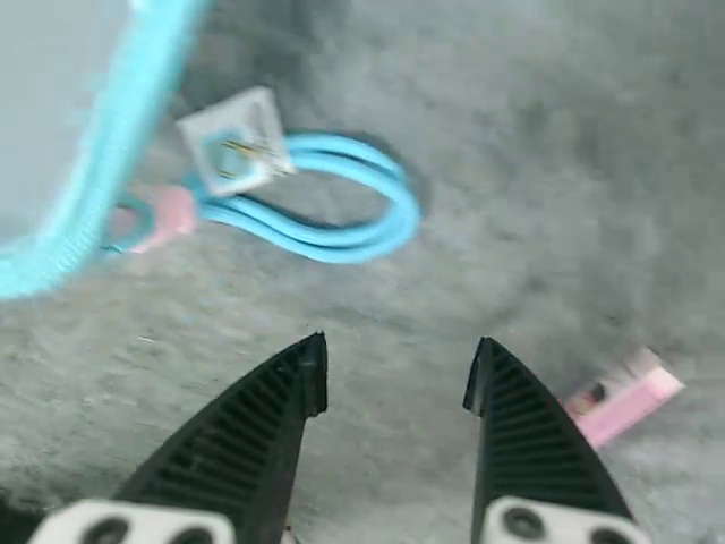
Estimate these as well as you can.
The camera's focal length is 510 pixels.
Operator: distance from camera to the pink bead at pixel (159, 215)?
Options: 12.0 cm | 17.6 cm | 5.6 cm | 8.2 cm
Robot: 17.6 cm
Operator: Check whether the pink eraser at pixel (628, 398) lies at a greater depth than pixel (164, 493).
Options: No | Yes
Robot: Yes
Operator: Need depth of pixel (64, 325) from the camera.
Options: 10.0 cm | 21.6 cm
Robot: 21.6 cm
Operator: Give the 3D distance separating the pink eraser at pixel (628, 398) and the pink bead at pixel (159, 215).
Options: 19.5 cm | 29.2 cm
Robot: 19.5 cm
Operator: I want to know how far pixel (418, 223) is from the camera.
Options: 69.7 cm | 134.3 cm | 18.8 cm | 36.2 cm
Robot: 18.8 cm
Operator: Depth to pixel (254, 391), please.
Options: 6.6 cm | 10.8 cm | 2.4 cm | 4.0 cm
Robot: 10.8 cm
